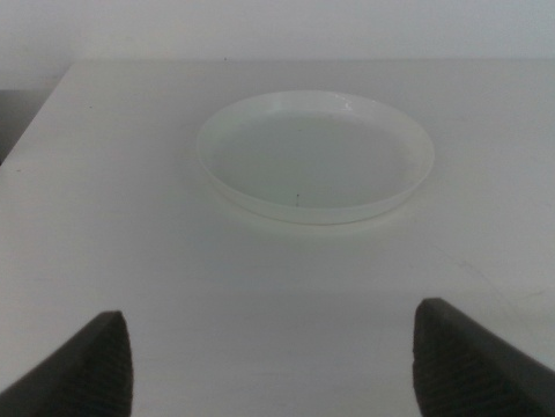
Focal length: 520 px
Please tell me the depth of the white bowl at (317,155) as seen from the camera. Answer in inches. 16.7
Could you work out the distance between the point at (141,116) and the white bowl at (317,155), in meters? 0.176
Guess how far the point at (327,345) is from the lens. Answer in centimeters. 27.1
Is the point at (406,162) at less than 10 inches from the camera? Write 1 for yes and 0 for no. 0
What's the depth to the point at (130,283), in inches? 12.1
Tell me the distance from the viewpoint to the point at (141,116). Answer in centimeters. 48.5
